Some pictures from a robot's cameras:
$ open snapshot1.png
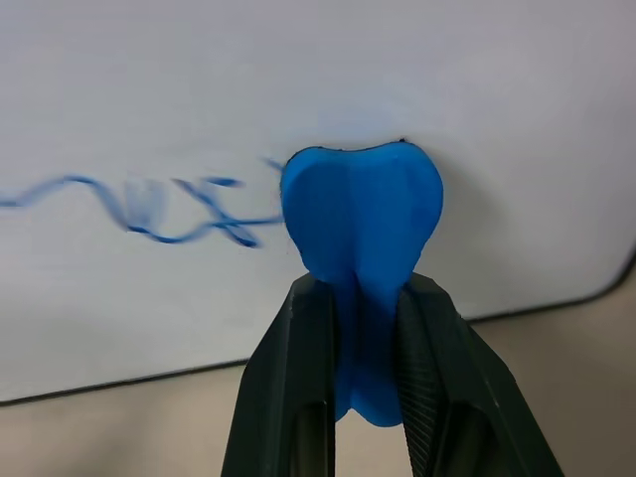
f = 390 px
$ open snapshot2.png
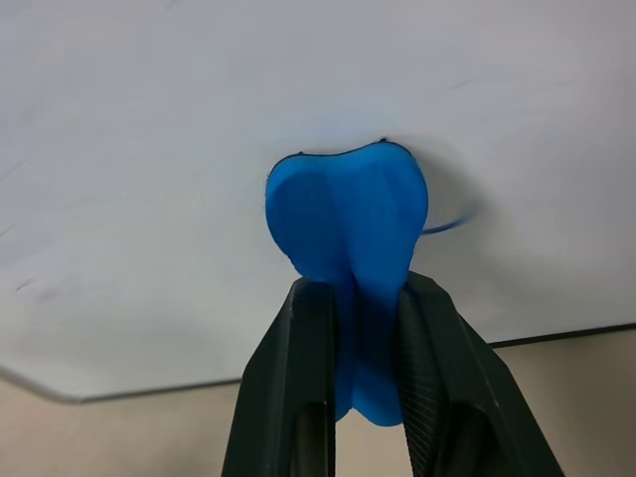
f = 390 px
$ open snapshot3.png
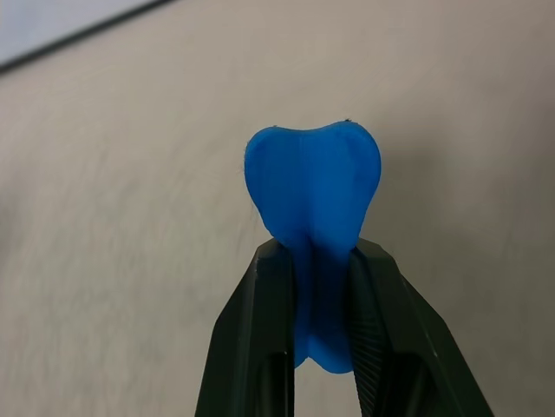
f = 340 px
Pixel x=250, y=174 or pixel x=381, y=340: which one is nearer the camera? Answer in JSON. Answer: {"estimate": "pixel x=381, y=340"}
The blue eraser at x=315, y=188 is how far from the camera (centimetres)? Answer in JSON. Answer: {"estimate_cm": 8.2}
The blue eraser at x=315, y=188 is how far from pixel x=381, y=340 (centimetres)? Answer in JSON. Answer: {"estimate_cm": 3.7}
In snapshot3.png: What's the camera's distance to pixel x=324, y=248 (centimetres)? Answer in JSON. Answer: {"estimate_cm": 8.3}
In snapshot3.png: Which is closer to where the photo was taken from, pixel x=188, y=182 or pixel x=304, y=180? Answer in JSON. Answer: {"estimate": "pixel x=304, y=180"}
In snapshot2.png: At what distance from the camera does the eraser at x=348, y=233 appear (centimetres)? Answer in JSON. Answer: {"estimate_cm": 8.2}
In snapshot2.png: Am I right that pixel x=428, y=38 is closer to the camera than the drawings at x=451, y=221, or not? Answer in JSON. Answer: {"estimate": true}
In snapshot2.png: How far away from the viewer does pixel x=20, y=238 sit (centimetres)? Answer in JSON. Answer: {"estimate_cm": 11.1}
